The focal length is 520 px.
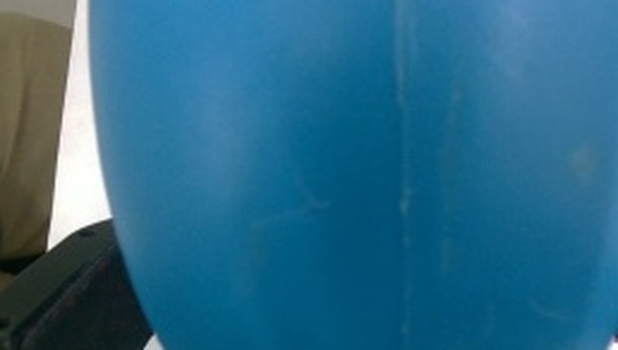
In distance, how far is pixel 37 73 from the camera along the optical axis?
0.381 m

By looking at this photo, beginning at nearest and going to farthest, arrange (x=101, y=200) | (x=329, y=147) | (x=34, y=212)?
(x=329, y=147)
(x=101, y=200)
(x=34, y=212)

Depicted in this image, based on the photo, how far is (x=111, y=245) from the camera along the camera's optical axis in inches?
3.23

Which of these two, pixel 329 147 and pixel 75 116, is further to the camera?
pixel 75 116

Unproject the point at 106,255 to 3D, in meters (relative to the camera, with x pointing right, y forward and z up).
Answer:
(-0.031, 0.080, -0.012)

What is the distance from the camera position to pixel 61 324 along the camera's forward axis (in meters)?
0.066

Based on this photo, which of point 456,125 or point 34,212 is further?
point 34,212

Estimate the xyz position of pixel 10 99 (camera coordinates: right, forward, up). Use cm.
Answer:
(-20.5, 37.0, 5.1)

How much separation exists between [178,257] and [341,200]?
1.3 cm

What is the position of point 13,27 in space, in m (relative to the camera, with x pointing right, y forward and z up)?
(-0.213, 0.390, 0.106)

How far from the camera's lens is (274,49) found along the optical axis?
3.3 cm

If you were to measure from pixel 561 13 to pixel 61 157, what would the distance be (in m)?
0.244

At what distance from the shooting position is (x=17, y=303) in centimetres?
6.6

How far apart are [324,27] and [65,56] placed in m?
0.414

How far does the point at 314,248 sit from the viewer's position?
1.34 inches

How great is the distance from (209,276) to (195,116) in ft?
0.037

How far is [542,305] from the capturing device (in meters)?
0.036

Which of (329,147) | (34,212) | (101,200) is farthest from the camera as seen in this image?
(34,212)

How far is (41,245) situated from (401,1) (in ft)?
1.422

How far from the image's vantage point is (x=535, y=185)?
0.110ft

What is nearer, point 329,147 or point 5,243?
point 329,147

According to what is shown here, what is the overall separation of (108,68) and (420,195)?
2.5 centimetres

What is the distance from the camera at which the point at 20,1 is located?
1.179 meters
